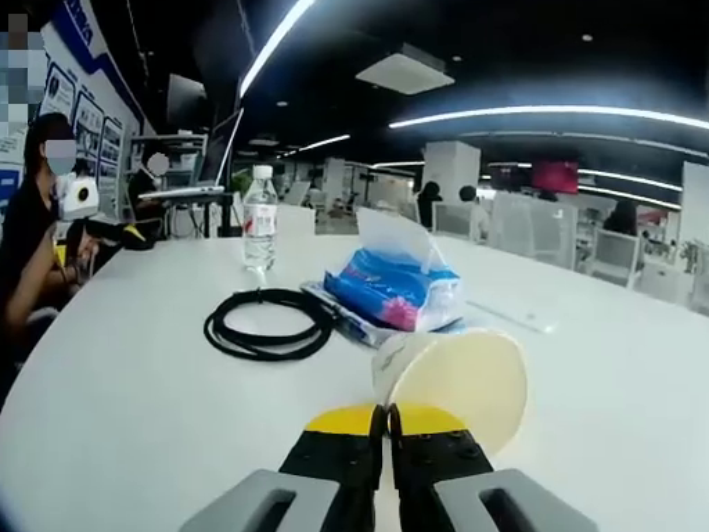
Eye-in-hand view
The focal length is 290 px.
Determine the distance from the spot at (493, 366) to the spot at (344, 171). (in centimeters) 544.5 cm
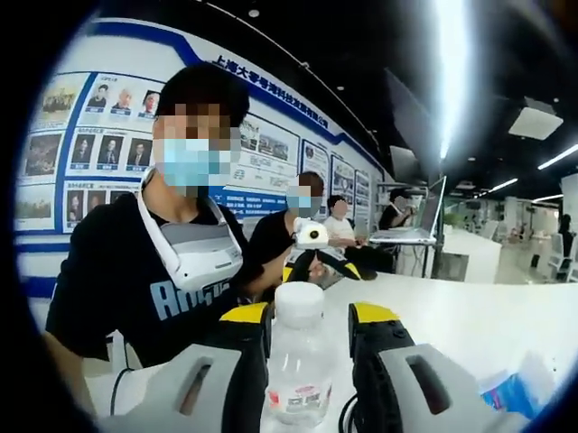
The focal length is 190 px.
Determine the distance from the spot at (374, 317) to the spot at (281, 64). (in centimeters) 251.5 cm
